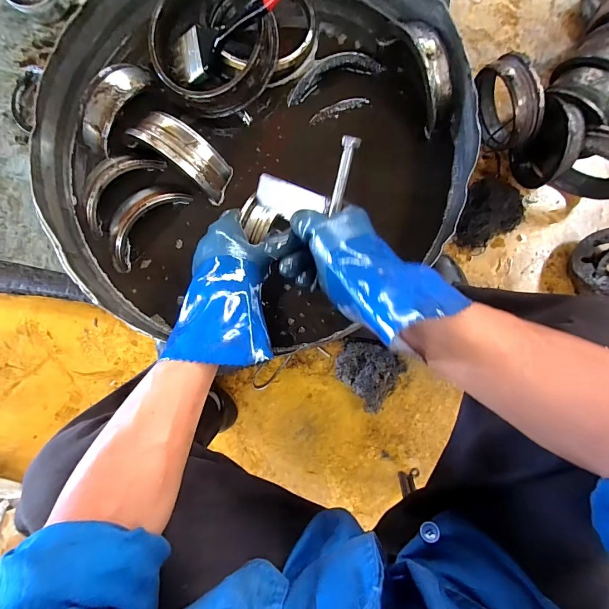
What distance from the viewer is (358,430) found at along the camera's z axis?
0.833 meters

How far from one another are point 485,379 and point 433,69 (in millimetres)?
394

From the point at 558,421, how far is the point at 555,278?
0.743 m

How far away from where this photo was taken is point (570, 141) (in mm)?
671

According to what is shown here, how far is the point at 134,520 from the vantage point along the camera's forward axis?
11.03 inches

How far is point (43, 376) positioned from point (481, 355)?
1018 mm

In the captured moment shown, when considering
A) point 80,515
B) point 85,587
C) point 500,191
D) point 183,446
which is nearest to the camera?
point 85,587

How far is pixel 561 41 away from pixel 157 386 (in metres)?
1.174

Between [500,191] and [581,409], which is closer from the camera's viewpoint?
[581,409]

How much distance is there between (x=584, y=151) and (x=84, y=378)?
124.8cm

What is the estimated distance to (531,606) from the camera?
12.56 inches

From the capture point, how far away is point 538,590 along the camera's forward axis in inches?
12.57

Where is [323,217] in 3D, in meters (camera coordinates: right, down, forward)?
(0.018, -0.083, 0.328)

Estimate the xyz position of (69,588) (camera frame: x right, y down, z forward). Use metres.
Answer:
(-0.159, 0.192, 0.231)

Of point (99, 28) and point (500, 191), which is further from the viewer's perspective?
point (500, 191)

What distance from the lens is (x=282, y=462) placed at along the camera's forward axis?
33.05 inches

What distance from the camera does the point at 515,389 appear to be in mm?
269

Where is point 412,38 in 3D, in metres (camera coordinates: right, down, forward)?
(0.136, -0.333, 0.428)

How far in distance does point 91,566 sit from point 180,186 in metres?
0.466

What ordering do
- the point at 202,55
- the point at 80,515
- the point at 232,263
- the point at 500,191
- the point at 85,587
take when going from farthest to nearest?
the point at 500,191 → the point at 202,55 → the point at 232,263 → the point at 80,515 → the point at 85,587

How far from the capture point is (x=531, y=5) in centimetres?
84.3

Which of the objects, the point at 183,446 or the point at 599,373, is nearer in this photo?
the point at 599,373

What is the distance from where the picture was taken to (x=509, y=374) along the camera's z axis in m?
0.264
